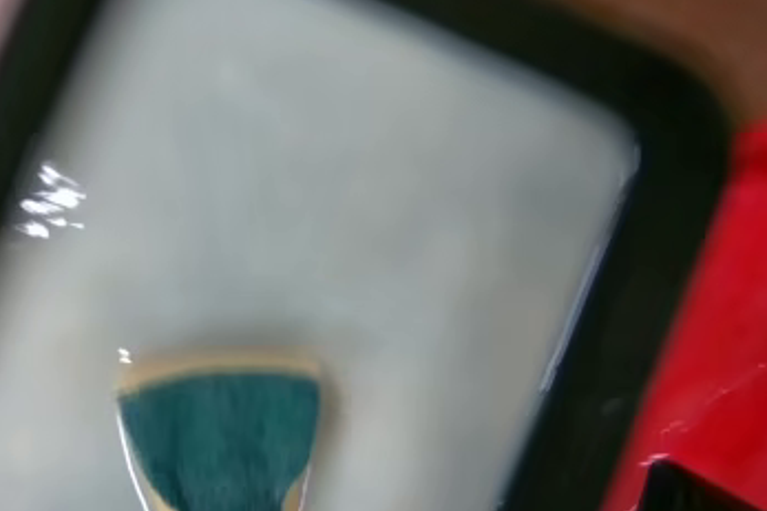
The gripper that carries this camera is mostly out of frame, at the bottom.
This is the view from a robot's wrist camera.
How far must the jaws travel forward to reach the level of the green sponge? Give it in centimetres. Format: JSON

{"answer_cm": 7.5}

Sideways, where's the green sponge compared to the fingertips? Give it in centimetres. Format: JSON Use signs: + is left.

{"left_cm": 1.5}

